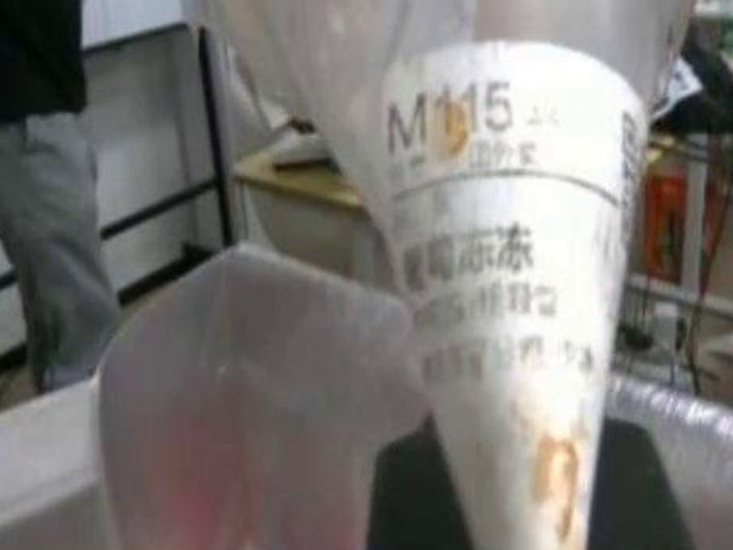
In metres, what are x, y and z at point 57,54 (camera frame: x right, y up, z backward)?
(-0.618, 0.329, -1.667)

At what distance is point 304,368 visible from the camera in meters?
0.28

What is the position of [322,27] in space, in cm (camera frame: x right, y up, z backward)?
(-0.7, 3.0, -13.0)

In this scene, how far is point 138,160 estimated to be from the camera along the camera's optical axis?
325.0 centimetres

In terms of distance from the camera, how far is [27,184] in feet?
5.37

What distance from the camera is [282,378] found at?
0.921ft

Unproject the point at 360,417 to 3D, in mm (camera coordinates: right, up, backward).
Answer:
(-2, -37, -269)

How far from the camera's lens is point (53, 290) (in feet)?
5.58

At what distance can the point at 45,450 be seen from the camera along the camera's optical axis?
0.25m

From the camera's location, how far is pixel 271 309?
11.11 inches

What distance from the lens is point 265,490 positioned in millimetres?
293

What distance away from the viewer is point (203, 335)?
0.28 m
